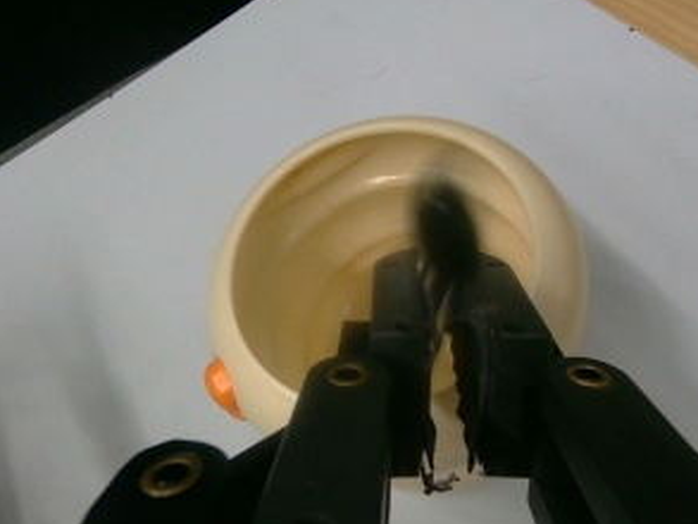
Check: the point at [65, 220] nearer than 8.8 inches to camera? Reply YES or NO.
NO

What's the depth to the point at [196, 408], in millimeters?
Estimated at 235 millimeters.

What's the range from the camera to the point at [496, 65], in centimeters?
It's 27.3 centimeters away.

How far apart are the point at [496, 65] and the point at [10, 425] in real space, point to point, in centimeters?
About 30.5 centimeters.

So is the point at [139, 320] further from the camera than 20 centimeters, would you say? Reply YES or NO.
YES

